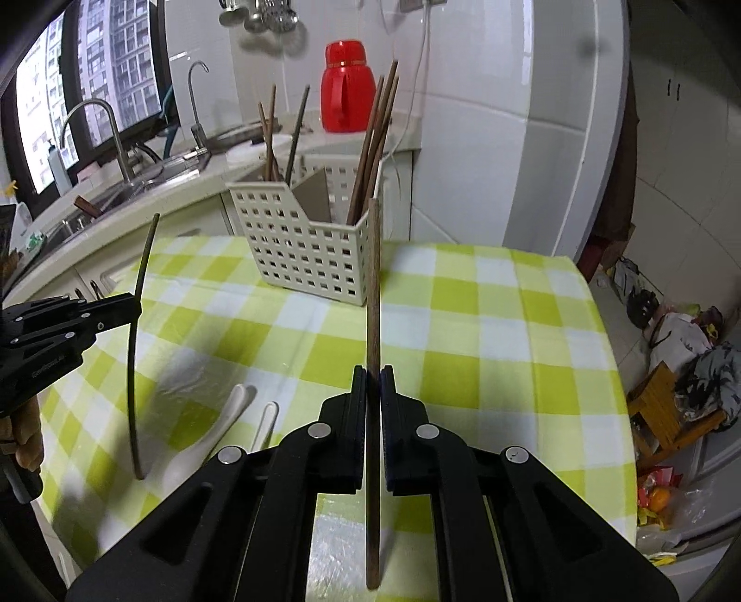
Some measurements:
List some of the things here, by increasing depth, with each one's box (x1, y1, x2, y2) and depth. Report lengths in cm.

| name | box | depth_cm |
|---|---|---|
| white spoon | [162, 384, 255, 496] | 18.3 |
| white plastic basket | [227, 155, 368, 306] | 29.2 |
| red thermos jug | [321, 40, 376, 133] | 47.4 |
| metal faucet | [188, 60, 209, 148] | 65.1 |

